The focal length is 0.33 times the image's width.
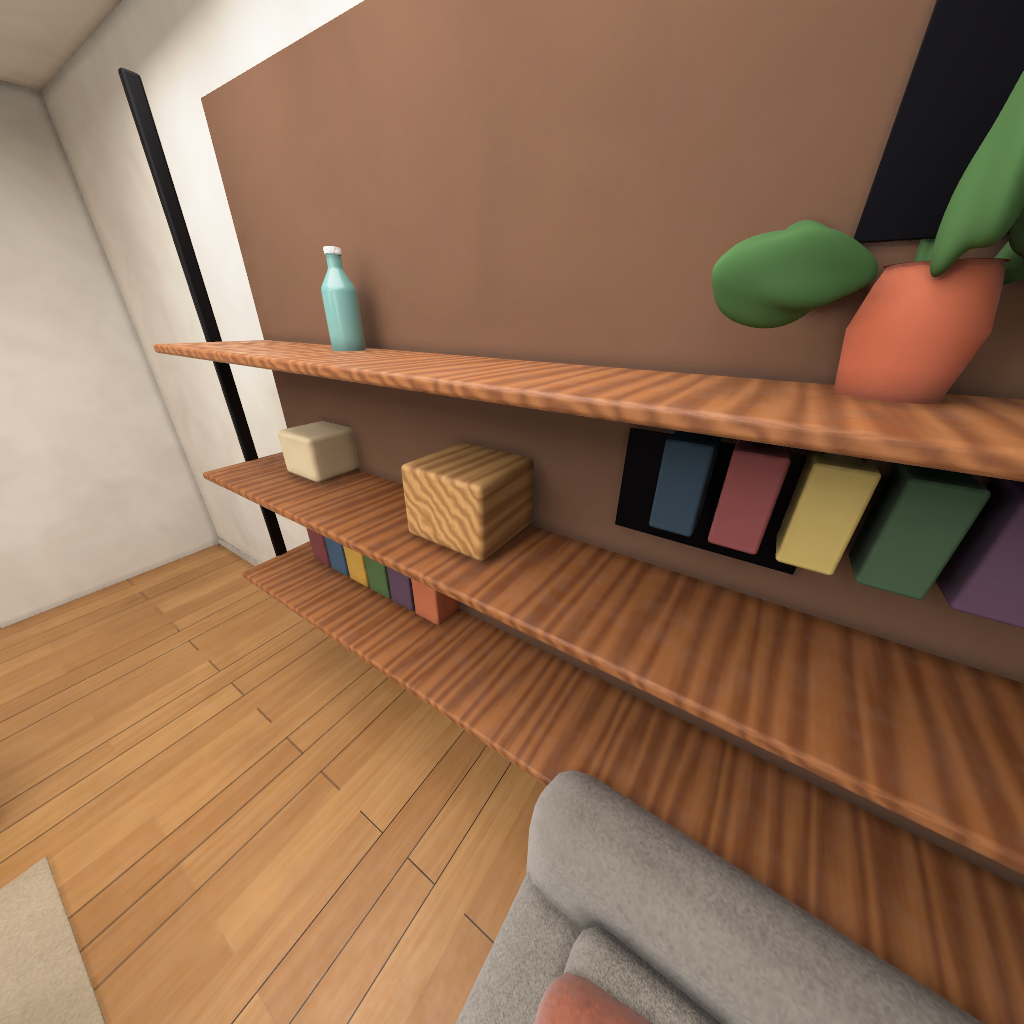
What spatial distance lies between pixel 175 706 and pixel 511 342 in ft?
7.599

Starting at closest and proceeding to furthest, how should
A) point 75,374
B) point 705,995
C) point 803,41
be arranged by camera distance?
point 803,41, point 705,995, point 75,374

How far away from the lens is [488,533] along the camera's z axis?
98.1 cm

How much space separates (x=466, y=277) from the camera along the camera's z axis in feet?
3.238

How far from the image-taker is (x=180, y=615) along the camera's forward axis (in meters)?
2.401

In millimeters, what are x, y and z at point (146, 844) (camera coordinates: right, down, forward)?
(-1320, 1201, 1367)

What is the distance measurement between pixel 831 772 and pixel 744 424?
532 millimetres

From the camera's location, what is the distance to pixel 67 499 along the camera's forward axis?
2.375 metres

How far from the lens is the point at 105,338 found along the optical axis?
2333 millimetres

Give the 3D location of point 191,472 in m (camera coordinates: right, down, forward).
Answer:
(-2.434, -0.300, 2.874)

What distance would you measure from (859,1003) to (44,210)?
4.163 m

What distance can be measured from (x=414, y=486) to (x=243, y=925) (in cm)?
149.5

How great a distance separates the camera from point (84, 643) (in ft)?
7.182

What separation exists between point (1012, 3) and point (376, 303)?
126.2 centimetres

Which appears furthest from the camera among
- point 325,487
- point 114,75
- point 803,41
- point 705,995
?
point 114,75

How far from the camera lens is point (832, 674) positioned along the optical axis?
0.700m

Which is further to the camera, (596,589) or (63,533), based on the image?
(63,533)

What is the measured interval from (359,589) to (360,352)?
1.008 m

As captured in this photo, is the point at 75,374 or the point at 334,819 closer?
the point at 334,819

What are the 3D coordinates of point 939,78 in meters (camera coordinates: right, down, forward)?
(0.562, -0.570, 0.498)

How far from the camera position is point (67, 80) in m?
1.755

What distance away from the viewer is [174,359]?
228.3cm

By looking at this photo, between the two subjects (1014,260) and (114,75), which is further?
(114,75)
